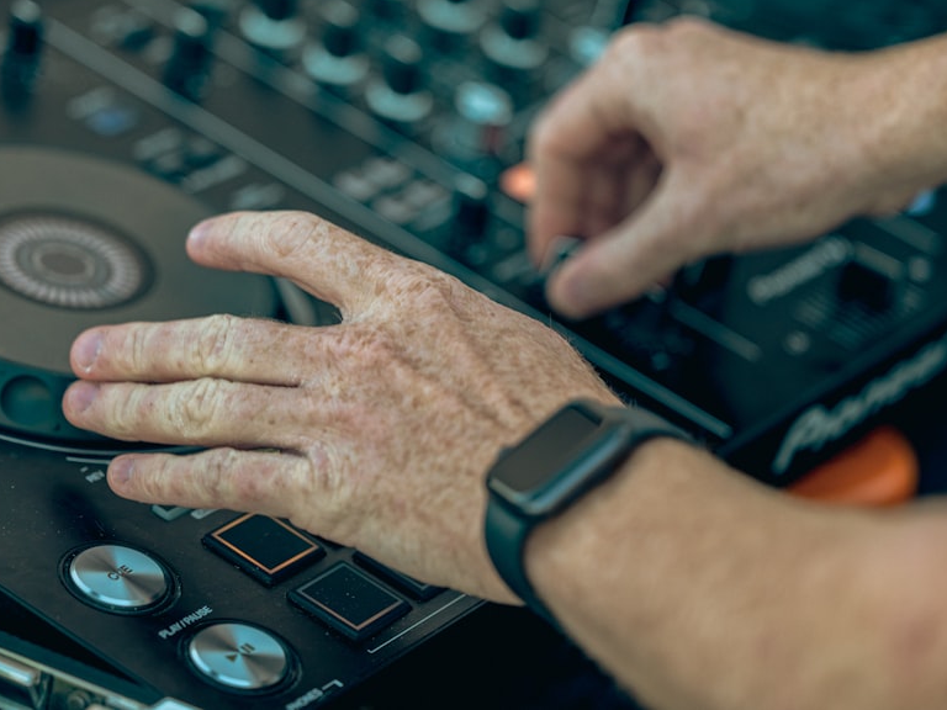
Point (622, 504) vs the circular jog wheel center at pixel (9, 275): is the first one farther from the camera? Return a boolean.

False

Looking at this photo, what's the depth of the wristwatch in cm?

76.9 centimeters.

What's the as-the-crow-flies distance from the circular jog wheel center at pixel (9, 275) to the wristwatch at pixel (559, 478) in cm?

23.5 centimeters.

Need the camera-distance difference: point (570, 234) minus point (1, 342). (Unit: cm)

17.6 centimeters.

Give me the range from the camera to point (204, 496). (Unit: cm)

82.0 centimeters.

